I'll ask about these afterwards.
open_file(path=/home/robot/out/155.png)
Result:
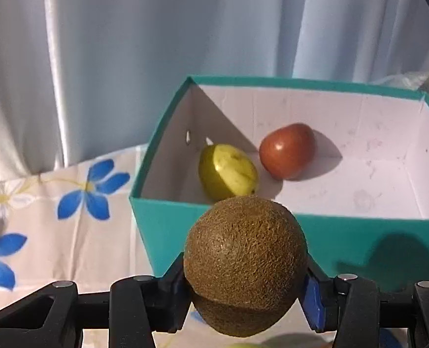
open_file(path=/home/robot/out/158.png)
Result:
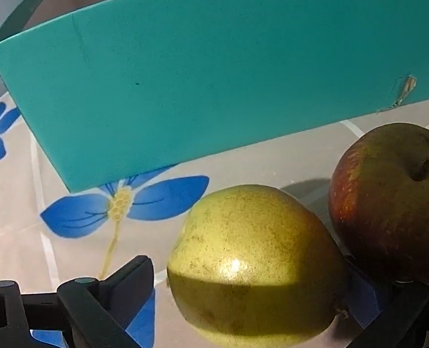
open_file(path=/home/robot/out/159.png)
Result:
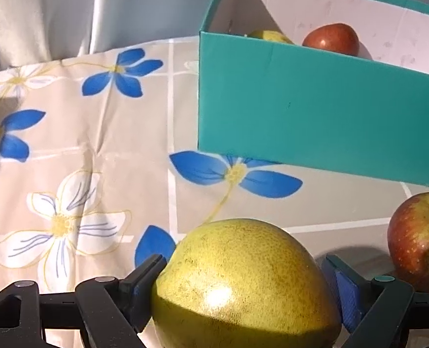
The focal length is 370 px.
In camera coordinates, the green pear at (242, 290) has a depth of 10.1 centimetres.
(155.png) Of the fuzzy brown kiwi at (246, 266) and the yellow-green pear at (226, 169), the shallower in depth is the fuzzy brown kiwi.
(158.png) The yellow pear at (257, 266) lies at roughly 10.4 centimetres from the camera.
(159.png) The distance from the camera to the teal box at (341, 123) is 26.3 centimetres.
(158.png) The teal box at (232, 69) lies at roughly 18.3 centimetres from the camera.
